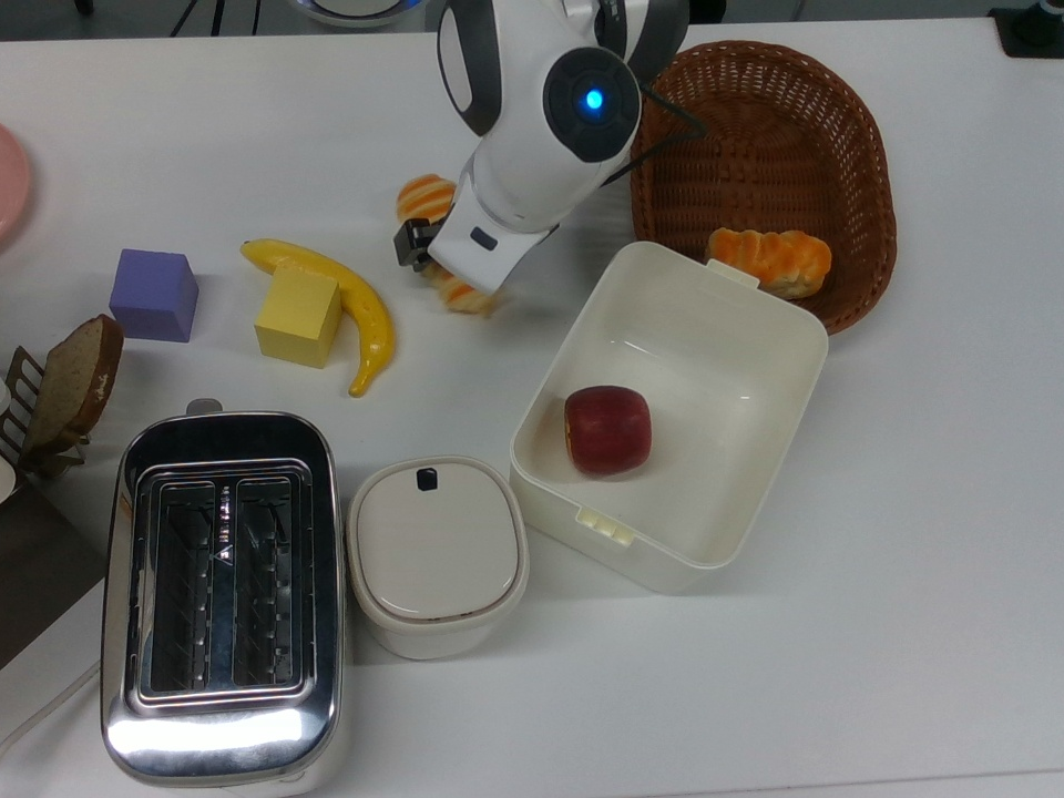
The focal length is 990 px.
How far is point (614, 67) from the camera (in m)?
0.640
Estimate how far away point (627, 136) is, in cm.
64.7
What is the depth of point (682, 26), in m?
0.711
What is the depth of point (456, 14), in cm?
68.0
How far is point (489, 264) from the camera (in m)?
0.762
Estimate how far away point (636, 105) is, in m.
0.646
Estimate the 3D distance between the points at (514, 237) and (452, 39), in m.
0.153
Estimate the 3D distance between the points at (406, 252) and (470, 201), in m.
0.135
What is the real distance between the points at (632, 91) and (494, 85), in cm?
9.3
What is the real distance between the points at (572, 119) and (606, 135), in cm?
2.6
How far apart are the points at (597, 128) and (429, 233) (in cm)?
25.1
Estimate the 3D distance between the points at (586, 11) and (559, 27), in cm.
3.9
